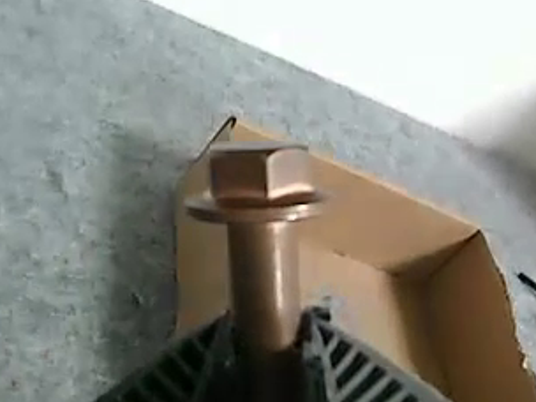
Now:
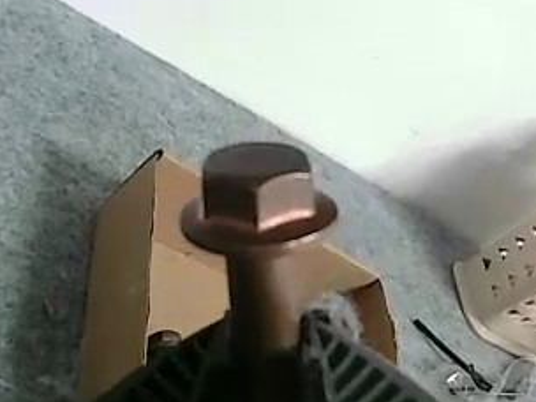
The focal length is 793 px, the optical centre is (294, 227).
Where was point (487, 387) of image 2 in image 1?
out of view
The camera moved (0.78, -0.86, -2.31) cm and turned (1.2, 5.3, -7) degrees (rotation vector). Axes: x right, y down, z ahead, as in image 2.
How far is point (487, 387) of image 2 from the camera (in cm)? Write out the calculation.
Same point in image 1: out of view, so can't triangulate
Estimated depth ≈ 48.9 cm
